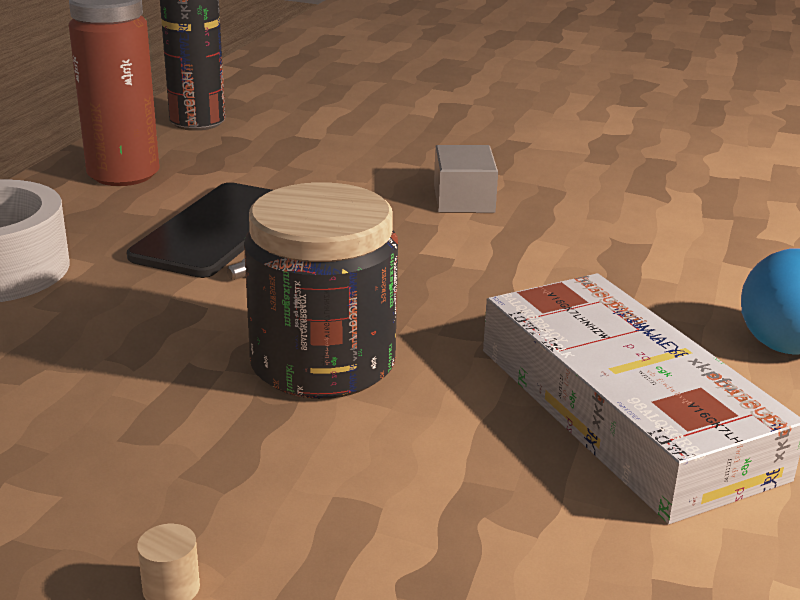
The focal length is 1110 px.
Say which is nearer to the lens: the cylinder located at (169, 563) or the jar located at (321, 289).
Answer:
The cylinder.
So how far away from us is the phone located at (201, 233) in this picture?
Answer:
About 827 millimeters.
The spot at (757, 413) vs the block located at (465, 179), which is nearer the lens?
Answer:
The spot at (757, 413).
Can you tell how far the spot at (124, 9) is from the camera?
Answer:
About 858 millimeters.
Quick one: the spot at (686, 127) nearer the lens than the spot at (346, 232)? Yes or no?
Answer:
No.
